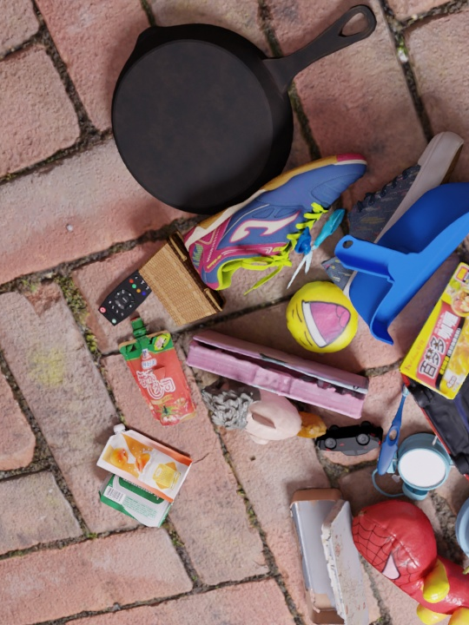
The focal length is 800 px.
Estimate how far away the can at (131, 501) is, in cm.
114.8
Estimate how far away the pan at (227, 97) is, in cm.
93.2
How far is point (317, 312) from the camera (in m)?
0.99
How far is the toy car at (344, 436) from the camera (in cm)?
106.7
